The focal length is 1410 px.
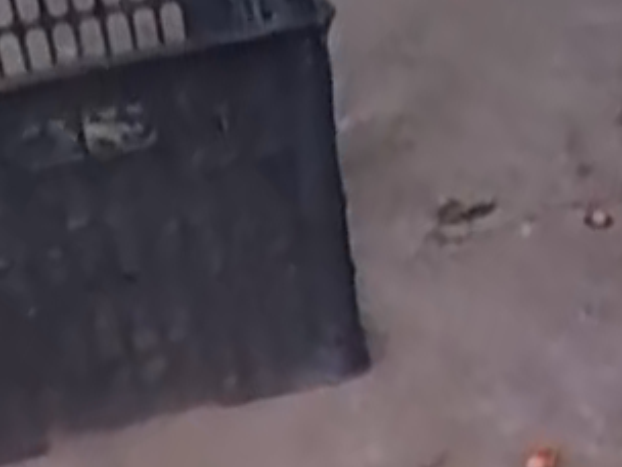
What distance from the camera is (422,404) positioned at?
103.6cm

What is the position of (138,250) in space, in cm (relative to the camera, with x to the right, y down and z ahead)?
(-12.0, 1.2, 97.8)

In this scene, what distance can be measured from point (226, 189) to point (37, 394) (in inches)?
8.00

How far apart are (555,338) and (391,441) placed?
167 mm

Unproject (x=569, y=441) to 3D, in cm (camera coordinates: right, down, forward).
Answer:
(18.1, 14.5, 98.1)

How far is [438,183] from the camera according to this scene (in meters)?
1.475

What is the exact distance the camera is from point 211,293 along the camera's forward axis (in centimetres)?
100.1

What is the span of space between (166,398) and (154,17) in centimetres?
42.2

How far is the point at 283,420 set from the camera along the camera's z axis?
3.325ft

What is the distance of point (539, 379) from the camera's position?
103.1 centimetres

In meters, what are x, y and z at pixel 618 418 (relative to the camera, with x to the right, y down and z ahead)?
(0.218, 0.131, 0.992)

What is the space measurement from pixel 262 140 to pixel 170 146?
6.1 centimetres

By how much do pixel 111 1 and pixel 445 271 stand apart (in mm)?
400

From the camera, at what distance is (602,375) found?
102.8 cm

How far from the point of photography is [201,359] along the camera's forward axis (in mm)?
1024

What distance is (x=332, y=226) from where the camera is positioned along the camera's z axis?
3.192ft

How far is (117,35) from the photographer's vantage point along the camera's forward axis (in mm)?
1314

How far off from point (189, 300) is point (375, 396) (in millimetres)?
161
